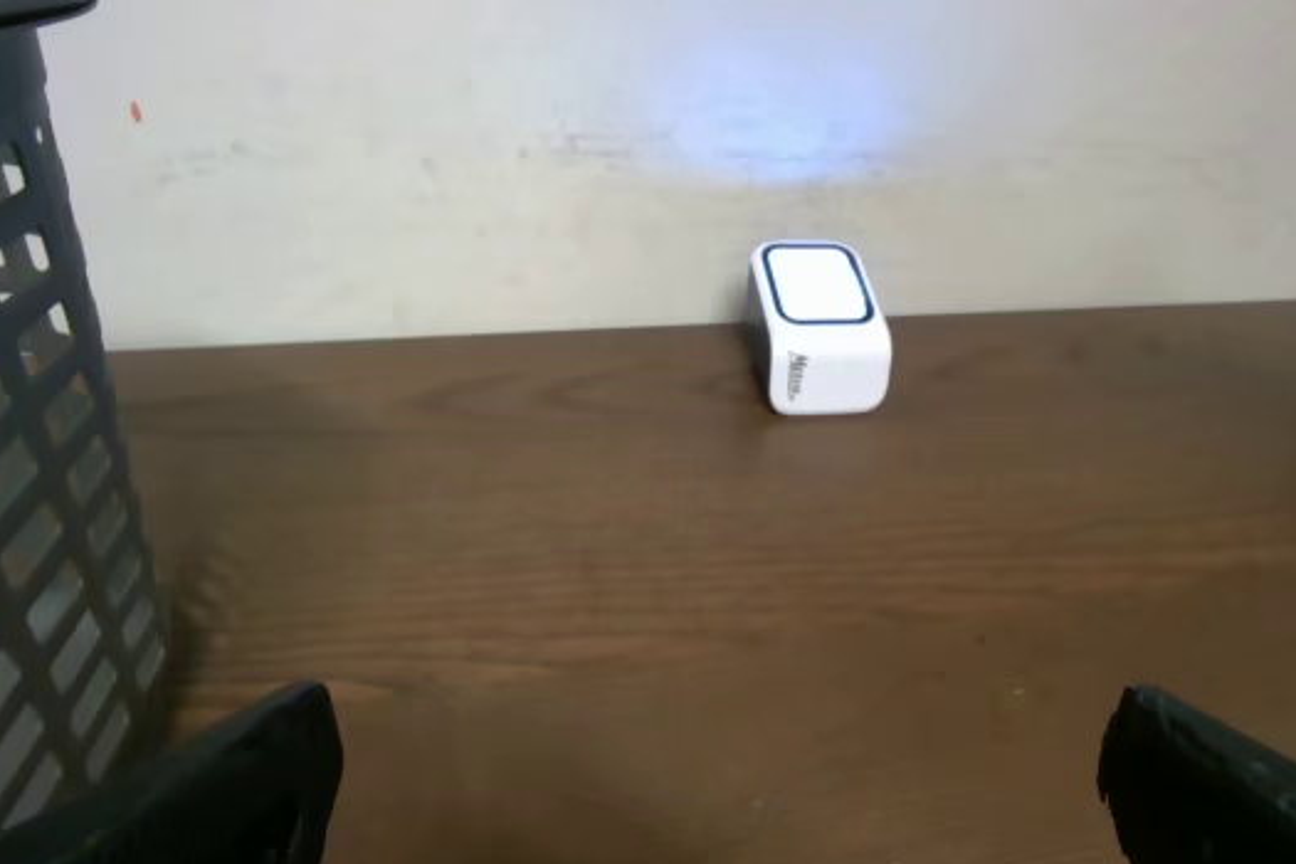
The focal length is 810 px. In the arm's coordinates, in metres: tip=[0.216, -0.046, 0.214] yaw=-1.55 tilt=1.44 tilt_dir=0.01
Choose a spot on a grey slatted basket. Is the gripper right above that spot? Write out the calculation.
Grey slatted basket: pixel (18, 445)
Where the gripper would land: below the picture
Gap right in the picture ~ -0.191 m
Gap up in the picture ~ 0.124 m
Picture right, in the arm's axes = (cos(yaw), sin(yaw)) = (cos(-1.55), sin(-1.55)) = (0.021, -1.000)
Picture up, in the arm's axes = (-sin(yaw), cos(yaw)) = (1.000, 0.021)
Move = gap right * picture right + gap up * picture up = -0.191 * (0.021, -1.000) + 0.124 * (1.000, 0.021) = (0.120, 0.194) m
New position = tip + move = (0.216, -0.046) + (0.120, 0.194) = (0.336, 0.148) m
Distance to move = sqrt(0.120**2 + 0.194**2) = 0.228 m
Lined up (within 0.02 m)? 0.228 >= 0.02, so no
